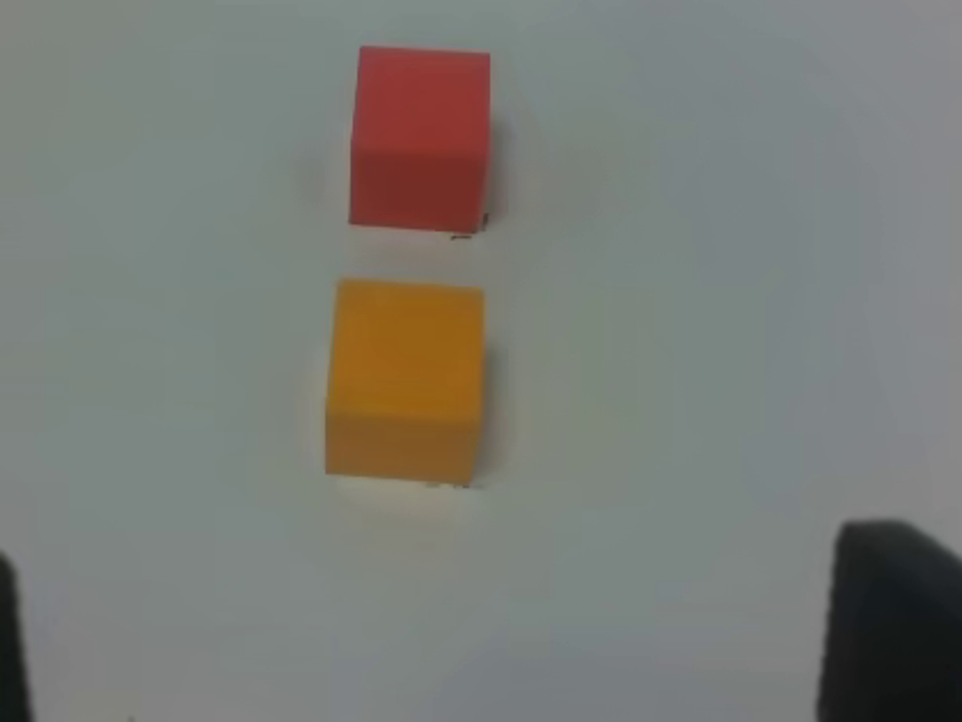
what depth is the orange block located at (408, 381) at
A rough figure will do. Tell me briefly.
Answer:
Estimated at 37 cm.
What depth does the camera see the red block located at (422, 136) at? A rough figure will do. Tell me briefly.
Answer:
41 cm.
Would you mind estimating how wide the red block located at (422, 136) is? A rough figure will do. Tell me briefly.
Answer:
roughly 4 cm
How far is the orange block located at (408, 381) away from the red block located at (422, 136)? A rough figure will do. Tell me briefly.
Answer:
That's roughly 8 cm.
